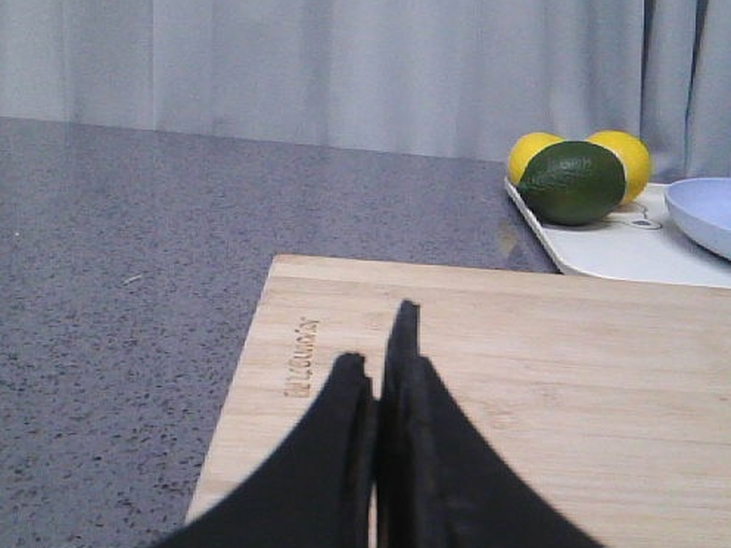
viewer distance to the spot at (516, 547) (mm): 68
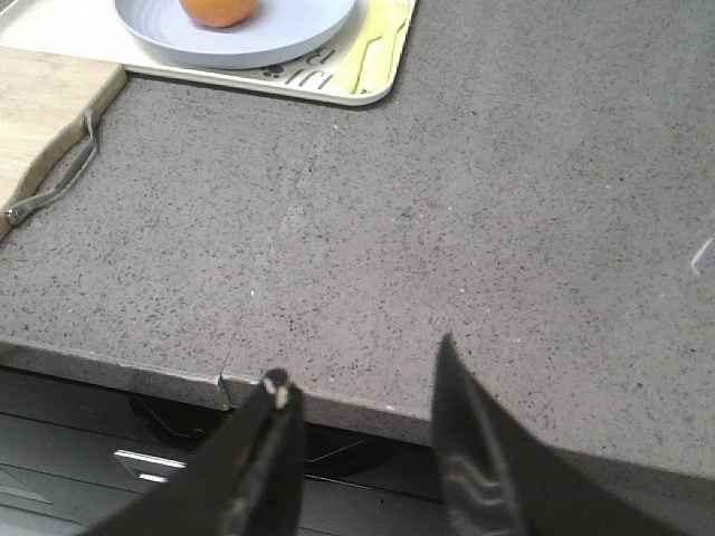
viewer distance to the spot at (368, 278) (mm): 351
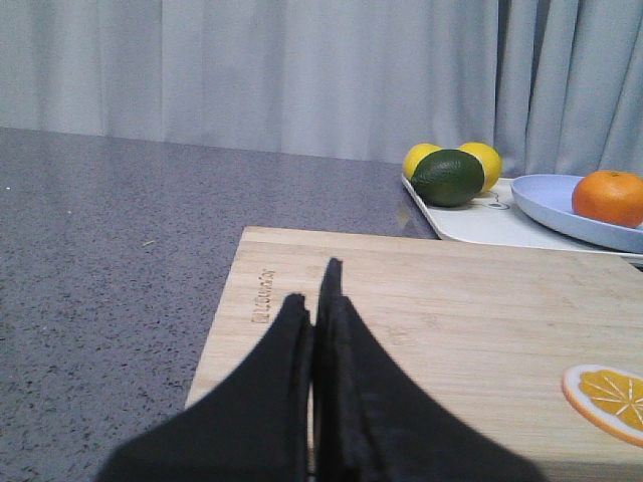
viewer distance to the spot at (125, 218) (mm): 460
